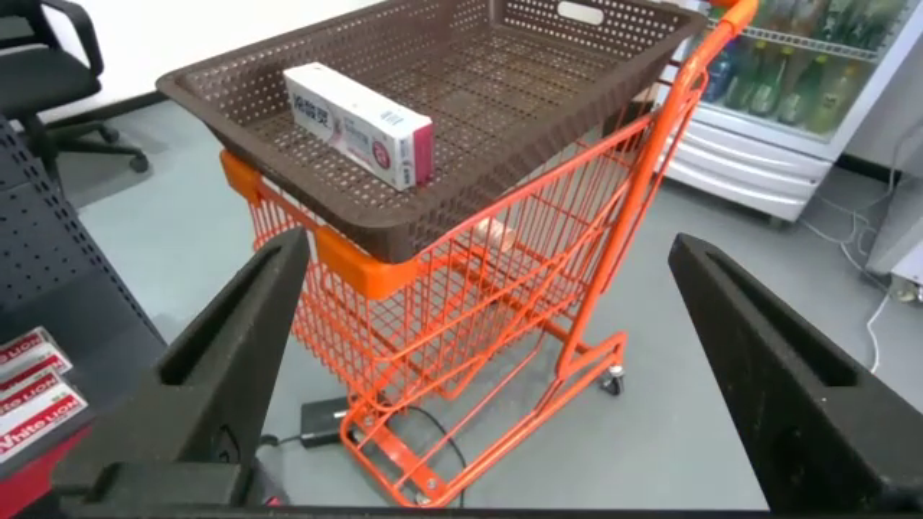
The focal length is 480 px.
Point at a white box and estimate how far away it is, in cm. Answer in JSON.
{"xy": [358, 123], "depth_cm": 40.9}
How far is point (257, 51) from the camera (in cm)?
48.9
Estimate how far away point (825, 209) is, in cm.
176.0
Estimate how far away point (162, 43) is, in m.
2.19
